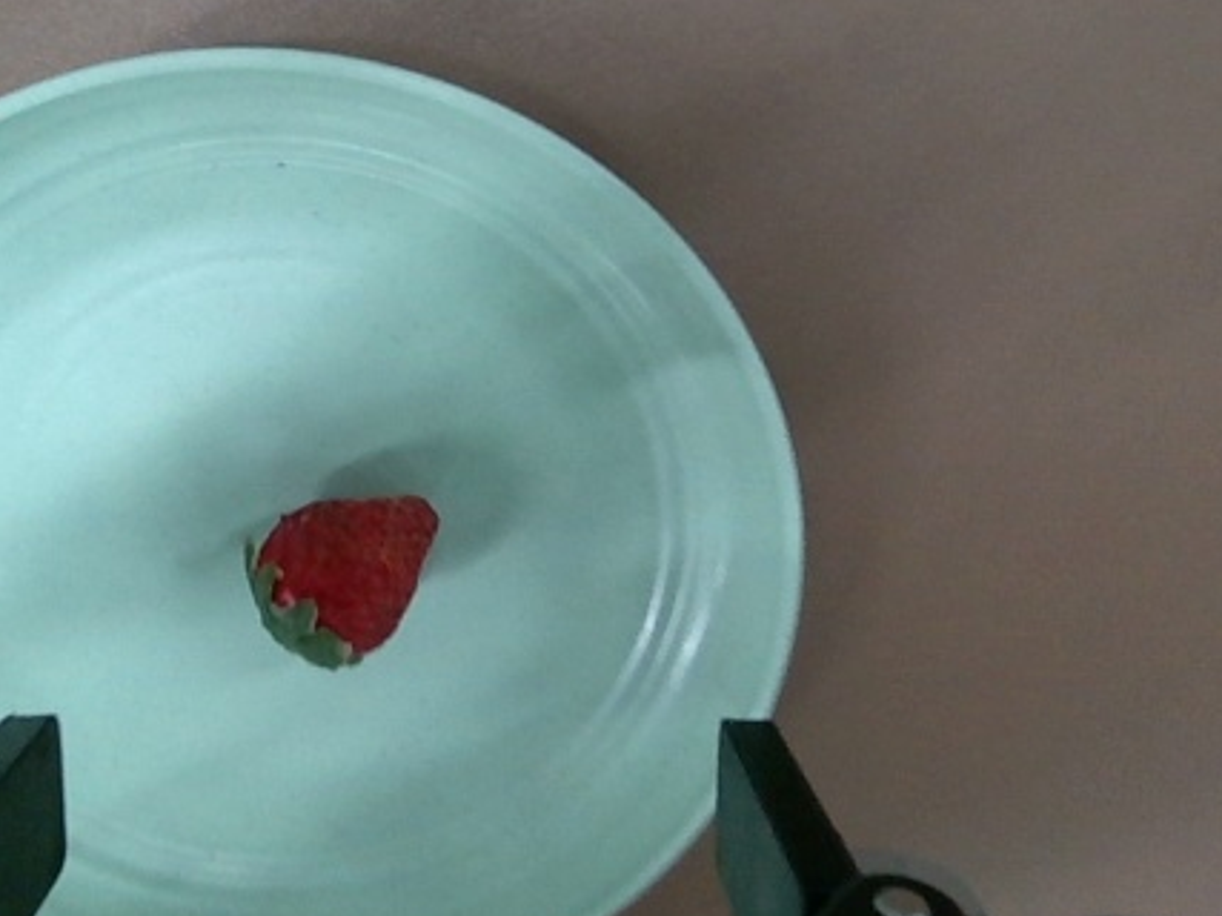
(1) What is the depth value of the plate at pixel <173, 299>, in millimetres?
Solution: ~208 mm
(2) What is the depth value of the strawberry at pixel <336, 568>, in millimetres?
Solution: ~201 mm
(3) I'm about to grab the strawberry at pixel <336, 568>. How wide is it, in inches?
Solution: ~1.5 in
